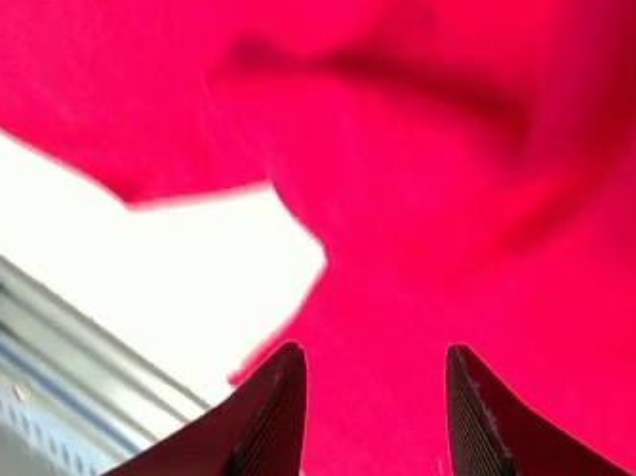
**Question:** Tell me the distance between the surface at column 124, row 311 and the surface at column 200, row 282. Measure in cm.
**Answer:** approximately 5.9 cm

**Question:** I need to know if the surface at column 0, row 2 is closer than 50 cm to the camera.
**Answer:** yes

**Question:** Find the distance between the surface at column 511, row 160 and the camera. Measure in cm.
**Answer:** approximately 19.2 cm

**Question:** How far away from the viewer does the surface at column 124, row 311 sit? Measure in cm.
**Answer:** approximately 34.4 cm

